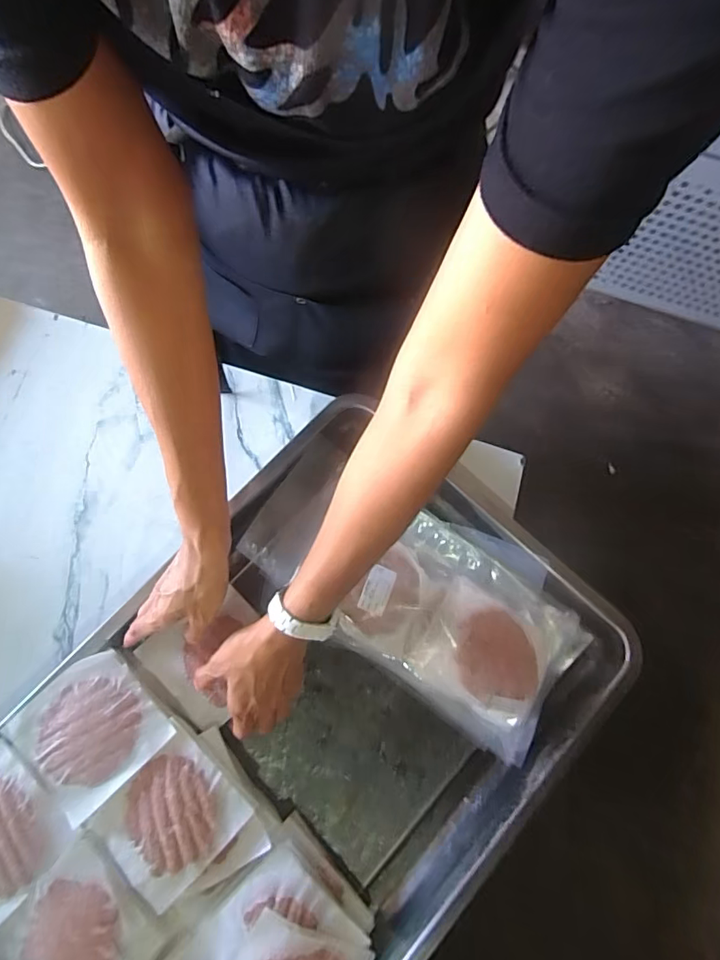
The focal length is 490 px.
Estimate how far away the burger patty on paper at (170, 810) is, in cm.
42.6
